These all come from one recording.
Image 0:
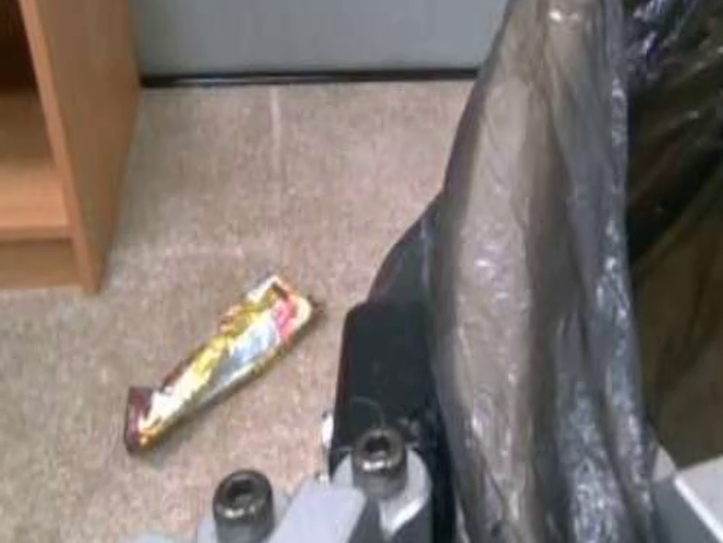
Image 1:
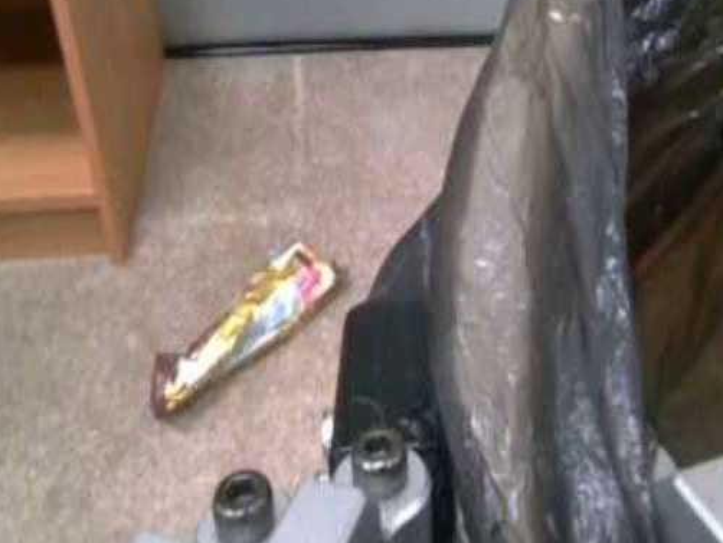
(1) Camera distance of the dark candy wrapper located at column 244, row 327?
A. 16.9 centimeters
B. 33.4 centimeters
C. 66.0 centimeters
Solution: C. 66.0 centimeters
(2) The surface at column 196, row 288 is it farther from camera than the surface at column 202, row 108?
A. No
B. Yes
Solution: A. No
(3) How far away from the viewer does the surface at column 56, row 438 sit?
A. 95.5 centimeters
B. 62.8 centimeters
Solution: B. 62.8 centimeters
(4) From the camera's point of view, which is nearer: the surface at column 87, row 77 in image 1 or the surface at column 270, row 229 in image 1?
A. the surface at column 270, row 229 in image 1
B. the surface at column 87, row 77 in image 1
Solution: B. the surface at column 87, row 77 in image 1
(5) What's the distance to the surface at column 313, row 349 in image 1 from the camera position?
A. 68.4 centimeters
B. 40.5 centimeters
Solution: A. 68.4 centimeters
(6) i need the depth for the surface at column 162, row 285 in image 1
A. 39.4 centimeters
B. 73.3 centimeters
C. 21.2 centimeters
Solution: B. 73.3 centimeters
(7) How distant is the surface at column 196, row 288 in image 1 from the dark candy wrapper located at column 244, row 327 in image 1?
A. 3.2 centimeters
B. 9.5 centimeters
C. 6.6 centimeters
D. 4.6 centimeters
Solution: B. 9.5 centimeters
